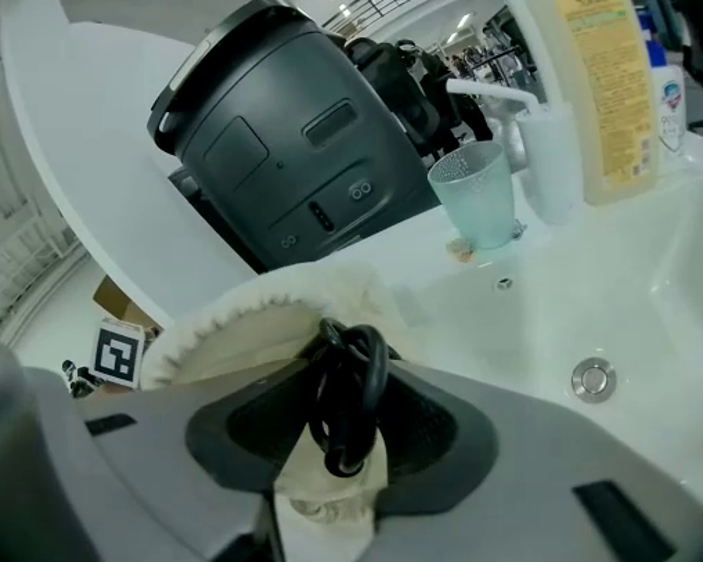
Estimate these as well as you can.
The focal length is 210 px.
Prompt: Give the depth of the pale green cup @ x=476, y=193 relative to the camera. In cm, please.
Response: Looks like 16.1 cm.

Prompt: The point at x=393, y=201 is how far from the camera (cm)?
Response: That's 46.7 cm.

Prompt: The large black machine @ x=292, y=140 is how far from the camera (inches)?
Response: Maybe 15.0 in.

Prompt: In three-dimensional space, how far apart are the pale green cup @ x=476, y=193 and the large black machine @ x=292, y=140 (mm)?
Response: Close to 396 mm.

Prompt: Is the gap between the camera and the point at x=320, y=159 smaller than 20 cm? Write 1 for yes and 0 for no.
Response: 0

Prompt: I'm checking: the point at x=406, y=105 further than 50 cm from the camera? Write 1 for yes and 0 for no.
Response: 1

